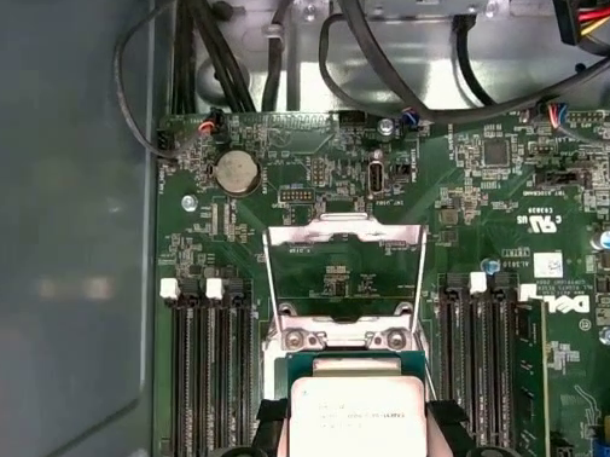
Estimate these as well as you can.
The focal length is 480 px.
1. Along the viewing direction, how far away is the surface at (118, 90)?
Somewhere near 7.8 inches.
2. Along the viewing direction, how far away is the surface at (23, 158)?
Somewhere near 5.6 inches.
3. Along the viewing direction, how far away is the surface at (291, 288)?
Somewhere near 8.9 inches.
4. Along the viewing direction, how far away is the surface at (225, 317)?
Somewhere near 8.8 inches.
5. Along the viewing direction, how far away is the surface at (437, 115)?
Somewhere near 8.3 inches.
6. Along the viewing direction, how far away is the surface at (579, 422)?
Somewhere near 8.2 inches.
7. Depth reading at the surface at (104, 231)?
That's 7.5 inches.
